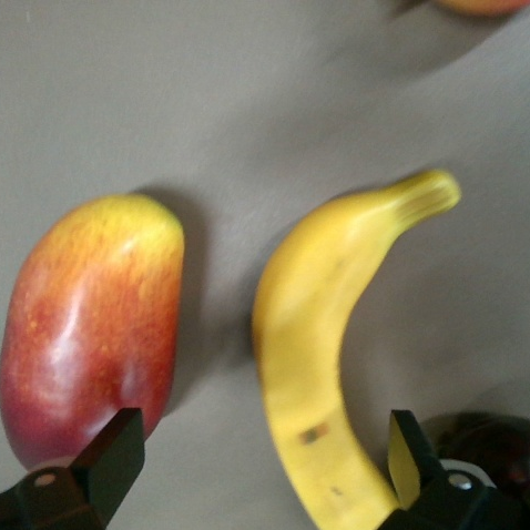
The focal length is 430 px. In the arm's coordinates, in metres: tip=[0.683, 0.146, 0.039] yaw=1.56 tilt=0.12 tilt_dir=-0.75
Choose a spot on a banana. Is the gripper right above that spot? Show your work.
Banana: at (324, 355)
Going straight down, the gripper lands at: (267, 427)
Gap right in the image ≈ 0.023 m
Gap up in the image ≈ 0.029 m
Image right, in the arm's axes = (cos(yaw), sin(yaw)) = (cos(1.56), sin(1.56)) = (0.011, 1.000)
Image up, in the arm's axes = (-sin(yaw), cos(yaw)) = (-1.000, 0.011)
Move = gap right × image right + gap up × image up = 0.023 × (0.011, 1.000) + 0.029 × (-1.000, 0.011) = (-0.029, 0.023) m
Target = tip + move = (0.683, 0.146) + (-0.029, 0.023) = (0.654, 0.169) m
Length of the move = √((-0.029)² + 0.023²) = 0.037 m
Lined up (within 0.02 m)? 0.037 ≥ 0.02, so no
